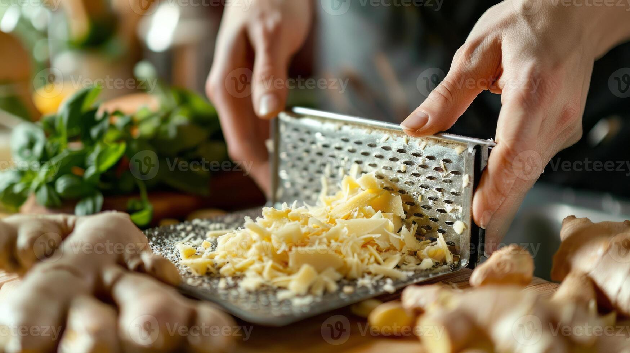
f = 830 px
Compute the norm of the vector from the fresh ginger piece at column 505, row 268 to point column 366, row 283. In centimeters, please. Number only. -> 7.1
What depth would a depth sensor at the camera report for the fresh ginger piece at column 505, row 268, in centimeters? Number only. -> 41.7
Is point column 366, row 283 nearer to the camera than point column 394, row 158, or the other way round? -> point column 366, row 283
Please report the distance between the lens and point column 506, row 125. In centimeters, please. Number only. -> 45.3
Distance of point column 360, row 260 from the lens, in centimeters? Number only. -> 44.8
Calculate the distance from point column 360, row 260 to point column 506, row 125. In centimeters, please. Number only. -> 10.9
